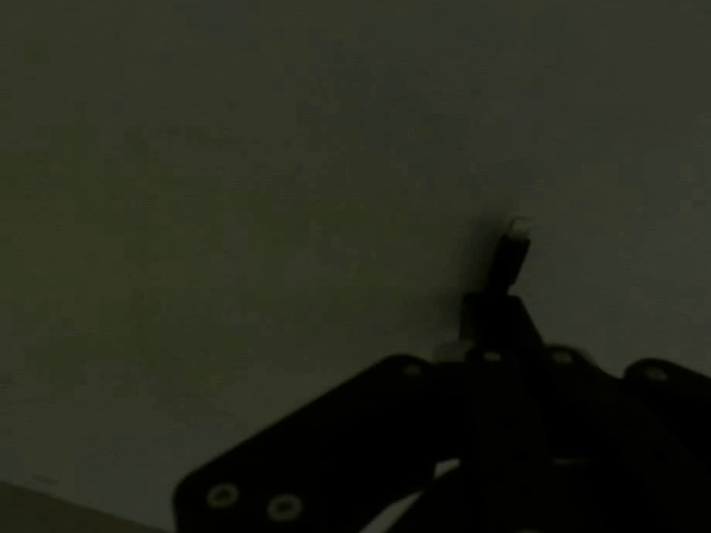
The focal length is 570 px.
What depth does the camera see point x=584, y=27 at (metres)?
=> 0.146
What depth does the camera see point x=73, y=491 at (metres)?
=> 0.202
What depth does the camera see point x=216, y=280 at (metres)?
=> 0.172
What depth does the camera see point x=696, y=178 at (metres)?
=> 0.165
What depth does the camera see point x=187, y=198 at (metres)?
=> 0.162
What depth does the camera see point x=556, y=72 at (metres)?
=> 0.151
